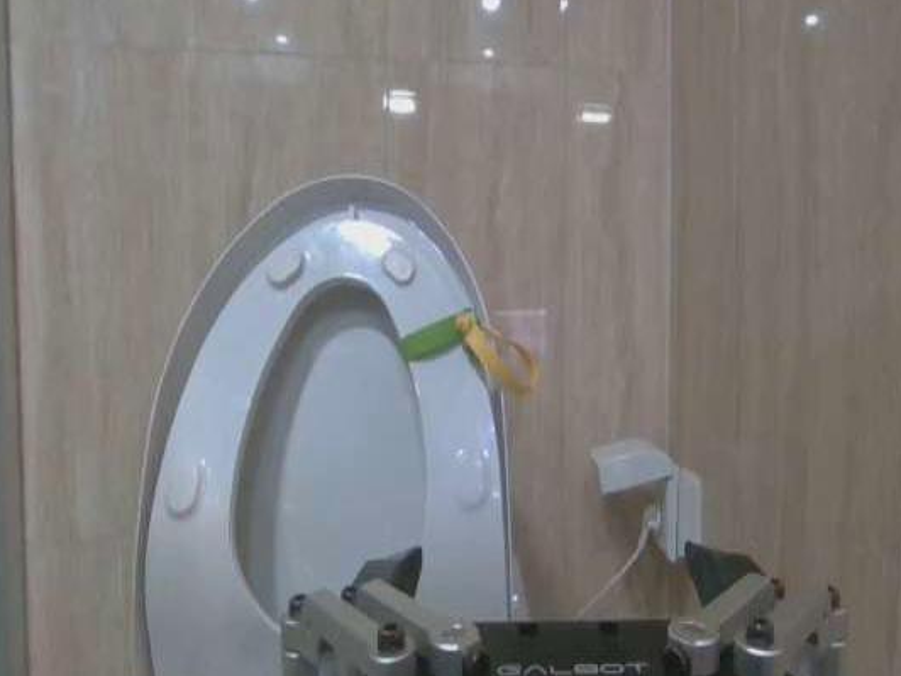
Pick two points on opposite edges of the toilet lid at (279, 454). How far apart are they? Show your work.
Real size: about 36.7 cm
Opposite edges: (146, 454), (503, 454)
Apparent size = 503 - 146 = 357 px
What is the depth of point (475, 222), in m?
0.927
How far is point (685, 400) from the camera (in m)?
0.896
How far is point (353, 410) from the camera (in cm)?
64.1
